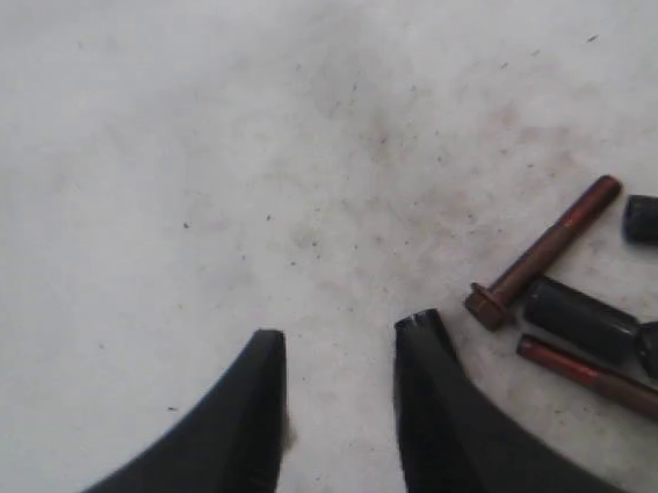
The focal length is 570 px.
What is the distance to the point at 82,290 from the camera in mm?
272

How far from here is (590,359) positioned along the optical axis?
8.02 inches

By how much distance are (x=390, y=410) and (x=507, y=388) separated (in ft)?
0.146

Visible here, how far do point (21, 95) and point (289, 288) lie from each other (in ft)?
0.623

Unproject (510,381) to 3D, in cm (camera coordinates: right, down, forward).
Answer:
(6.7, 4.9, 21.3)

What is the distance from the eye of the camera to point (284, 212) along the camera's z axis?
252mm

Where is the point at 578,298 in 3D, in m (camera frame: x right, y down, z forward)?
(0.086, 0.018, 0.199)

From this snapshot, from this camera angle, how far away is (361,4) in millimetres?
262

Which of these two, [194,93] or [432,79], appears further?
[194,93]

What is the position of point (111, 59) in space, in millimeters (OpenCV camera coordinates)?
(-113, -98, 297)

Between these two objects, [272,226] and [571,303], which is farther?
[272,226]

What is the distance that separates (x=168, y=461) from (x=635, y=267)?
0.622 ft

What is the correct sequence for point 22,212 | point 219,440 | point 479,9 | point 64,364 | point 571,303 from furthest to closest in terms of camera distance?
point 22,212 → point 64,364 → point 479,9 → point 571,303 → point 219,440

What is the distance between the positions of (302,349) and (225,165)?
3.64 inches

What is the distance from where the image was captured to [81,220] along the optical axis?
11.05 inches

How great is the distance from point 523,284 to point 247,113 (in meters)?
0.146

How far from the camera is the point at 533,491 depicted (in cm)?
6.6

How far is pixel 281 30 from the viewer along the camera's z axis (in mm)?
272

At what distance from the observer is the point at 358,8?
0.262 meters

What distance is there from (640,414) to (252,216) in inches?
6.60

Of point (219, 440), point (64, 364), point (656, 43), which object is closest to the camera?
point (219, 440)

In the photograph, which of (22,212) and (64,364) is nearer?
(64,364)

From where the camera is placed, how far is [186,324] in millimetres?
254
